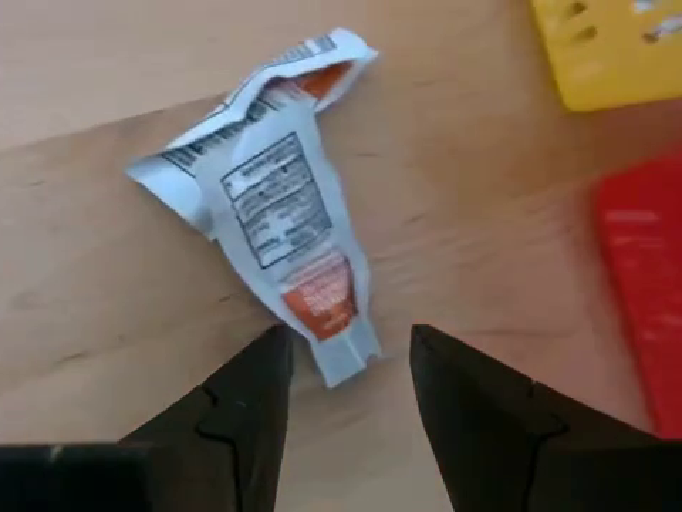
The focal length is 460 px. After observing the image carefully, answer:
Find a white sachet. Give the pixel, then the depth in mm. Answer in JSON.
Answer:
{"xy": [286, 214], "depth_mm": 103}

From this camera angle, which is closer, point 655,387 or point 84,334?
point 84,334

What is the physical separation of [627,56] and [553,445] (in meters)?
0.09

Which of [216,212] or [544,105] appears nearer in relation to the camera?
[216,212]

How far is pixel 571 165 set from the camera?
137mm

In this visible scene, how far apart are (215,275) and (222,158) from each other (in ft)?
0.09

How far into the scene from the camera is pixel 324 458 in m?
0.11

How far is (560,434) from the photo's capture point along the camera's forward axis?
60 mm

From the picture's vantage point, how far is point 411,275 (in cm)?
12.0

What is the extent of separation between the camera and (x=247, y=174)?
99 millimetres

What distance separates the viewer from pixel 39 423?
8.9cm

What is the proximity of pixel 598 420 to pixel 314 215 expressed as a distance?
0.07 meters

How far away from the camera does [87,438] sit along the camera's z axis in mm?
93

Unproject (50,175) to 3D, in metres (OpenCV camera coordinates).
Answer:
(-0.060, -0.017, 0.091)

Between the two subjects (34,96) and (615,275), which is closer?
(34,96)

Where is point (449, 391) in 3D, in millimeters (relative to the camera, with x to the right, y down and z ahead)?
(19, 24, 84)

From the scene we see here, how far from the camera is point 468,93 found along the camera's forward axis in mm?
126
